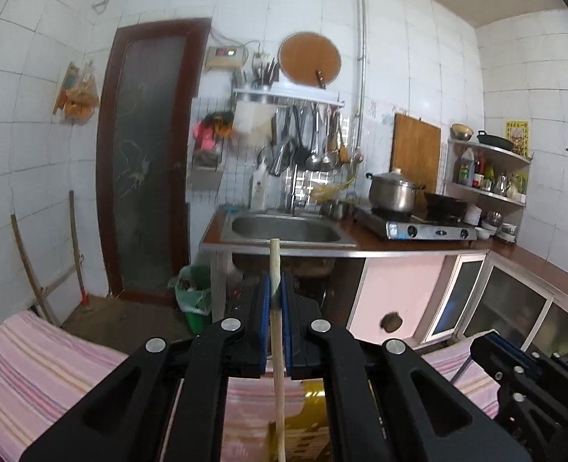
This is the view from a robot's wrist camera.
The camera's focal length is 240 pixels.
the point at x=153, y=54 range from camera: 994 millimeters
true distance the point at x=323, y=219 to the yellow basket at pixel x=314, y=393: 1160 millimeters
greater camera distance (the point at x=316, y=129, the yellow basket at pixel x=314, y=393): The point at x=316, y=129
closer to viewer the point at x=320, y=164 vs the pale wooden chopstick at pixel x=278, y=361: The pale wooden chopstick at pixel x=278, y=361
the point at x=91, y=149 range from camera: 1093 millimeters
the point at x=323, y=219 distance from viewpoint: 1269 millimeters
